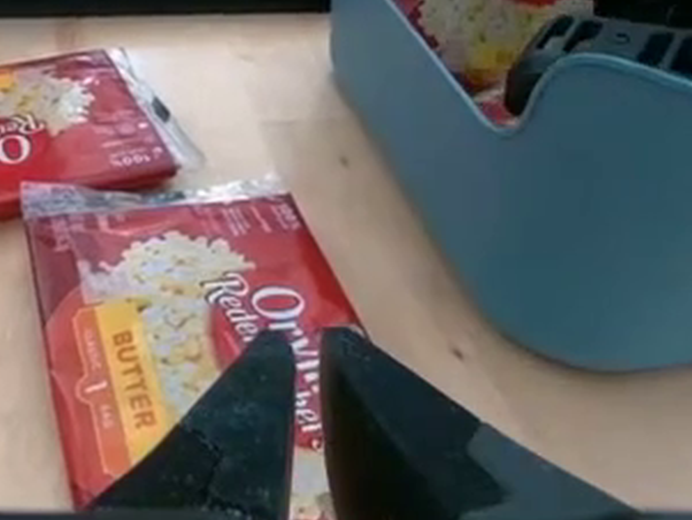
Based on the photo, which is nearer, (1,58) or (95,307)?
(95,307)

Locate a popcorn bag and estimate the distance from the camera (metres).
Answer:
(178, 330), 0.227 metres

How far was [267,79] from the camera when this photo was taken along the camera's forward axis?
1.233 feet

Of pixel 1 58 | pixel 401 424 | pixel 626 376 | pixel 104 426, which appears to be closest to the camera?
pixel 401 424

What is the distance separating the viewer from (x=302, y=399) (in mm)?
220

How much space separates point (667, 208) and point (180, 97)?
0.22 m

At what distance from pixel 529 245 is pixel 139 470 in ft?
0.63

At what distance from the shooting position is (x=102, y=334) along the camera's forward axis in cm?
22.1

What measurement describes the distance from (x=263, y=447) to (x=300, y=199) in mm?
246

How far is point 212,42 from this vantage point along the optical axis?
395mm

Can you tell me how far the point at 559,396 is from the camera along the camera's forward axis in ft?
0.86

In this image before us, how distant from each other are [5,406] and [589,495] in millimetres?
195

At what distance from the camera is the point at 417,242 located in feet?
1.00

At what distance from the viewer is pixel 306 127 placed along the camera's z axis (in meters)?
0.35

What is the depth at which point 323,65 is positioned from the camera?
1.293 ft

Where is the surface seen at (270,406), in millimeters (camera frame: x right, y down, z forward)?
(-8, 15, 79)

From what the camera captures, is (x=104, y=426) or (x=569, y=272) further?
(x=569, y=272)

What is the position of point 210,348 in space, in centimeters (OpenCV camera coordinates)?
(-4.2, 2.7, 22.5)
